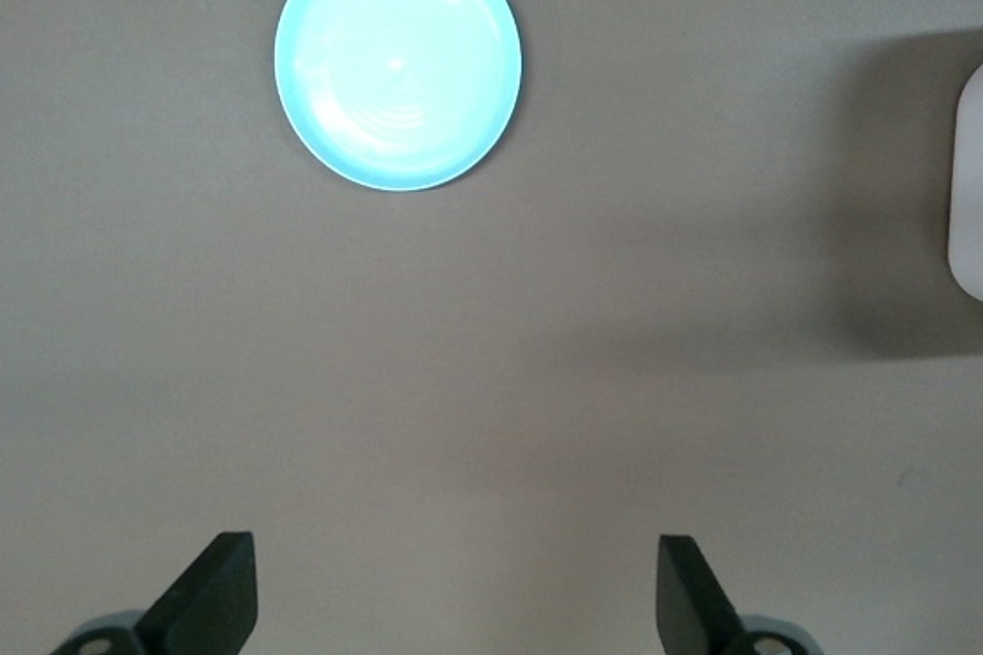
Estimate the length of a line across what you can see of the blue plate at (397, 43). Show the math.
Actual size ≈ 18.5 cm
Edge pixels: (275, 60), (520, 60)
Size in the image = 520 - 275 = 245 px
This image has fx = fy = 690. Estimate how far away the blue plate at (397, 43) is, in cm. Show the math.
Distance = focal length * actual size / size in the image = 690 * 18.5 / 245 = 52.1 cm
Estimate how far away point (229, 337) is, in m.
0.574
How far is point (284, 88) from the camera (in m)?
0.516
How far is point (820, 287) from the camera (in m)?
0.557
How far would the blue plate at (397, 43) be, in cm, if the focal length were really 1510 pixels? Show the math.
Distance = focal length * actual size / size in the image = 1510 * 18.5 / 245 = 114.0 cm
